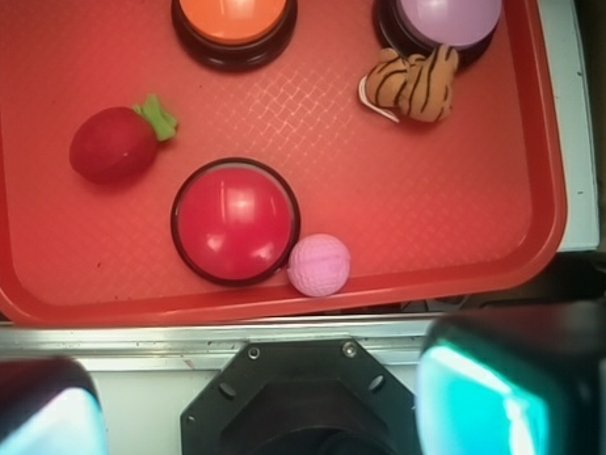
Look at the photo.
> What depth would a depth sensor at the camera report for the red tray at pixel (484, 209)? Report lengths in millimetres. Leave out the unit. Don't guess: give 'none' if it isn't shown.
312
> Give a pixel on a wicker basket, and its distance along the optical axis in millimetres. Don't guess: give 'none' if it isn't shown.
none
